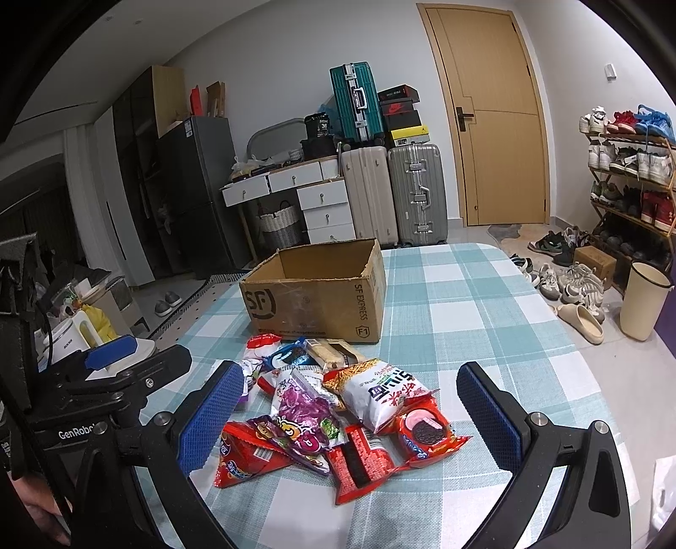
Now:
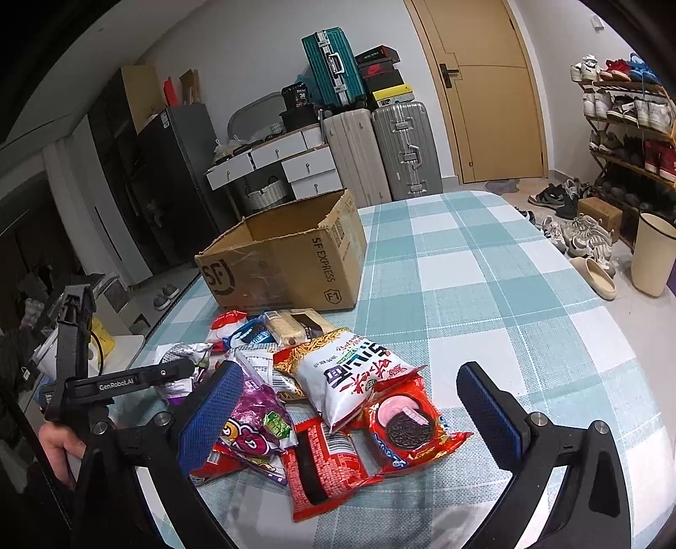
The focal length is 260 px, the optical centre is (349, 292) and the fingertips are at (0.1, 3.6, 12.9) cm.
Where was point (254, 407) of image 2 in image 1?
[313, 414]
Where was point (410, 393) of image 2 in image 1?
[428, 408]
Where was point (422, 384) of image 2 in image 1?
[435, 403]
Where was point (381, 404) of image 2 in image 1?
[408, 415]
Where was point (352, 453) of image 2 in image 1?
[385, 450]
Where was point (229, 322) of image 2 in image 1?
[266, 343]
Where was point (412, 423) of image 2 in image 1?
[430, 428]
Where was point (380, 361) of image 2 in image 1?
[408, 384]
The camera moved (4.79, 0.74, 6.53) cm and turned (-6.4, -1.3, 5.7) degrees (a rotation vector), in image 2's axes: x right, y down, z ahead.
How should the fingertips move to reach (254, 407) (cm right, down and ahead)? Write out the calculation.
Same point in image 1: (313, 414)
Lens distortion: too large to triangulate
Depth ≈ 16.0 cm
Right of the camera ≈ -6.6 cm
Down from the camera ≈ 8.1 cm
Offset = (right, down, depth) - fingertips = (-6.6, 8.1, 16.0) - (0.1, 3.6, 12.9) = (-6.7, 4.5, 3.1) cm
Between the fingers? no
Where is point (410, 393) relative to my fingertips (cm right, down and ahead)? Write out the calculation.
Same point in image 1: (428, 408)
Lens distortion: too large to triangulate
Depth ≈ 16.8 cm
Right of the camera ≈ 4.2 cm
Down from the camera ≈ 7.0 cm
Offset = (right, down, depth) - fingertips = (4.2, 7.0, 16.8) - (0.1, 3.6, 12.9) = (4.1, 3.4, 3.9) cm
Between the fingers? no
